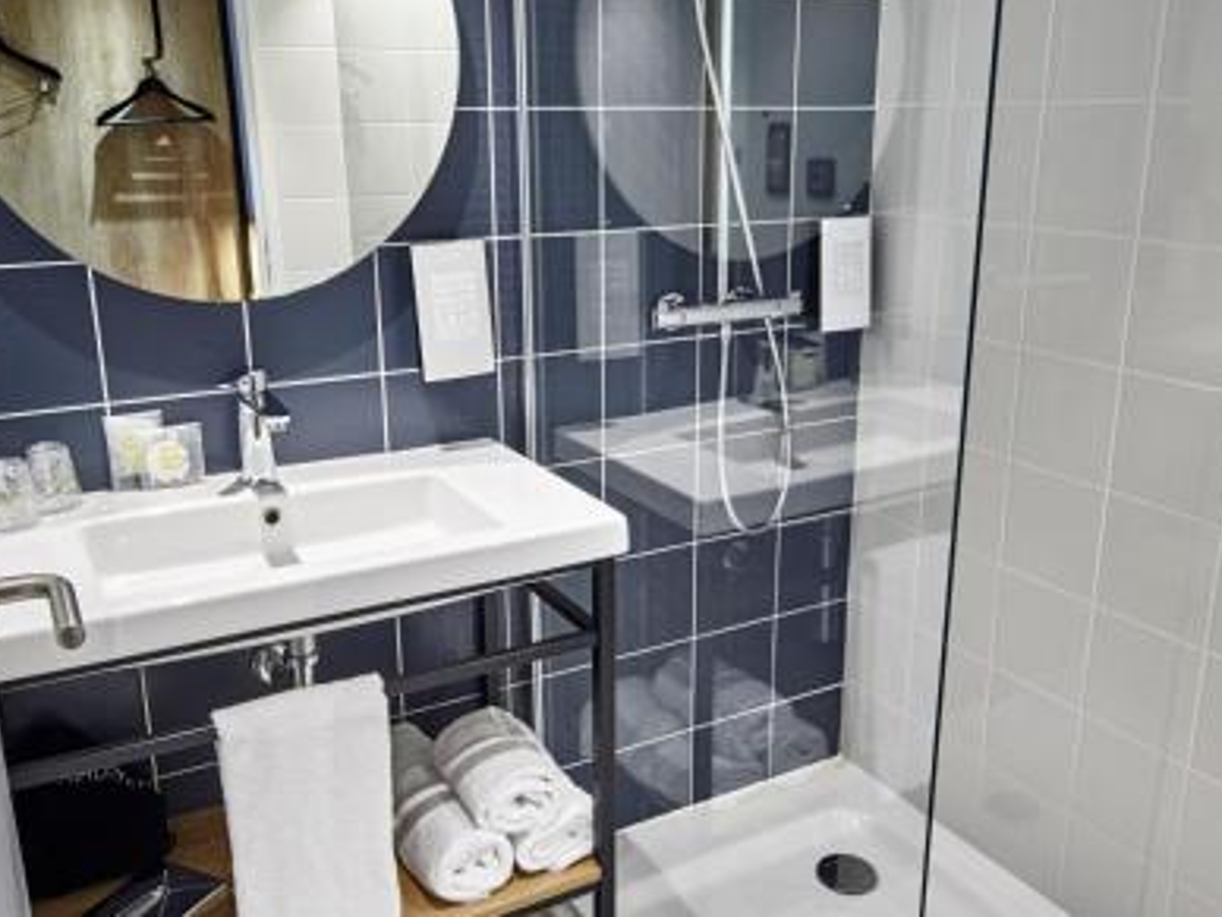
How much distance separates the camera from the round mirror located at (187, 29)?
approx. 1551mm

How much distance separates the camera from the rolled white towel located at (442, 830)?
approx. 1532mm

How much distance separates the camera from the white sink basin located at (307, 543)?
approx. 1609mm

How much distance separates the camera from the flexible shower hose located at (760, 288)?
approx. 1849mm

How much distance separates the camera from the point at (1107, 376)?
approx. 1739mm

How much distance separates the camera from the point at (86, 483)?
approx. 1570mm

